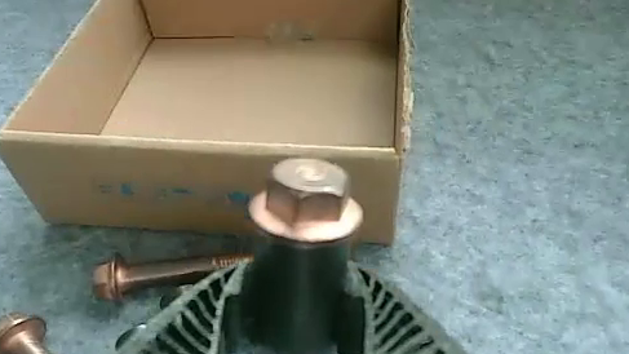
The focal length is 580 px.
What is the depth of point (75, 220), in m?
0.26
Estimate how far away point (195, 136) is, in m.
0.30
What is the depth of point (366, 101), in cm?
31.1
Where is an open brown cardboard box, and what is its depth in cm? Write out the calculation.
Pixel: (163, 185)
Opposite edges: (40, 77), (413, 101)
Size in pixels = sqrt((413 - 40)**2 + (101 - 77)**2) = 374 px
True size ~ 16.0 cm
Distance from the camera = focal length * true size / size in pixels = 580 * 16.0 / 374 = 24.8 cm
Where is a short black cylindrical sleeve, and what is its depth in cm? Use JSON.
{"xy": [292, 262], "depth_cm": 10.3}
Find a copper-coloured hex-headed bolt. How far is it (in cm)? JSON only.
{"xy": [306, 202], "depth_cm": 10.0}
